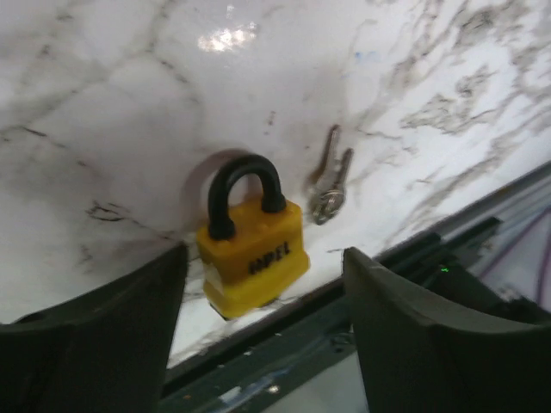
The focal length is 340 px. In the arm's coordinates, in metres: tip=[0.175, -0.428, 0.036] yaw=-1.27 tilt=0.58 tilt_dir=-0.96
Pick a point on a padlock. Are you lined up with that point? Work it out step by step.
Padlock: at (251, 247)
Spot straight below the gripper: (263, 253)
Gap right in the image ≈ -0.009 m
Gap up in the image ≈ 0.015 m
Image right, in the arm's axes = (cos(yaw), sin(yaw)) = (cos(-1.27), sin(-1.27)) = (0.296, -0.955)
Image up, in the arm's axes = (-sin(yaw), cos(yaw)) = (0.955, 0.296)
Move = gap right × image right + gap up × image up = -0.009 × (0.296, -0.955) + 0.015 × (0.955, 0.296) = (0.012, 0.013) m
New position = tip + move = (0.175, -0.428) + (0.012, 0.013) = (0.187, -0.415) m
Distance to move = √(0.012² + 0.013²) = 0.018 m
Lined up (within 0.02 m)? 0.018 < 0.02, so yes
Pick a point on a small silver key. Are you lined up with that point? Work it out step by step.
Small silver key: at (331, 200)
Spot straight below the gripper: (263, 253)
Gap right in the image ≈ 0.051 m
Gap up in the image ≈ -0.001 m
Image right, in the arm's axes = (cos(yaw), sin(yaw)) = (cos(-1.27), sin(-1.27)) = (0.296, -0.955)
Image up, in the arm's axes = (-sin(yaw), cos(yaw)) = (0.955, 0.296)
Move = gap right × image right + gap up × image up = 0.051 × (0.296, -0.955) + (-0.001) × (0.955, 0.296) = (0.014, -0.049) m
New position = tip + move = (0.175, -0.428) + (0.014, -0.049) = (0.189, -0.477) m
Distance to move = √(0.014² + (-0.049)²) = 0.051 m
Lined up (within 0.02 m)? 0.051 ≥ 0.02, so no
